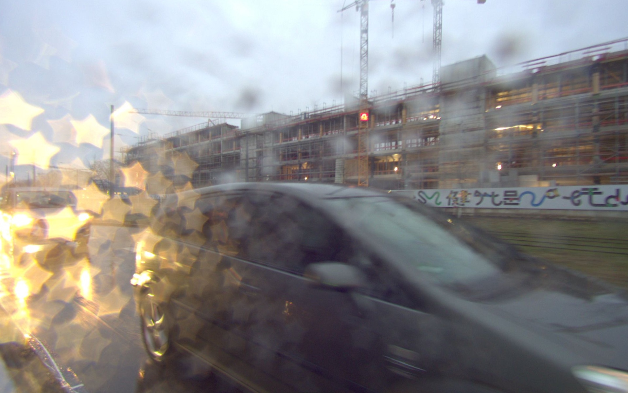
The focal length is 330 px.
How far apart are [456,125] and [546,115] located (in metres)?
10.8

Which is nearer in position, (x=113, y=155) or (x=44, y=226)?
(x=44, y=226)

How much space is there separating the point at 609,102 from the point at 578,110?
114 inches

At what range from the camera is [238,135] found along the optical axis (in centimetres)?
7385

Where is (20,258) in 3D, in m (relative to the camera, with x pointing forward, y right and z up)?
(8.39, -7.43, -1.58)

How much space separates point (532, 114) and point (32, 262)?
148 ft

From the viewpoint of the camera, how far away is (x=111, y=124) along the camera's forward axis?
29.8 metres

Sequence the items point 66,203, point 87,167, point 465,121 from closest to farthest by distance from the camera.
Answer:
point 66,203
point 87,167
point 465,121

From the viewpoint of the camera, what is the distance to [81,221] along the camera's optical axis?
942 cm

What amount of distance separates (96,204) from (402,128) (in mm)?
40157

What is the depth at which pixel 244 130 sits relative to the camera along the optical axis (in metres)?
71.9

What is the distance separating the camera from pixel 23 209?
28.6 feet

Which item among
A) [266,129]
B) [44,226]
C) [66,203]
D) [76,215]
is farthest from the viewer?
[266,129]

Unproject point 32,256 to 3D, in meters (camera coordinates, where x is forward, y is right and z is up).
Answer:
(8.62, -7.30, -1.57)

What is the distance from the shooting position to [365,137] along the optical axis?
54.8 m

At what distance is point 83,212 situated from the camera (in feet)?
32.0

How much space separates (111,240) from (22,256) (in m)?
2.51

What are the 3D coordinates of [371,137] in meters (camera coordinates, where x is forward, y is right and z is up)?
(52.05, 9.90, 8.99)

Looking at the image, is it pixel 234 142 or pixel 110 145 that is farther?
pixel 234 142

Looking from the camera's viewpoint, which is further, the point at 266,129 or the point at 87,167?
the point at 266,129

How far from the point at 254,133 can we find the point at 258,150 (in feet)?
11.8

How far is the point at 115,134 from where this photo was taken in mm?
30076

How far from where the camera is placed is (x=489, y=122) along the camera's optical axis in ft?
141
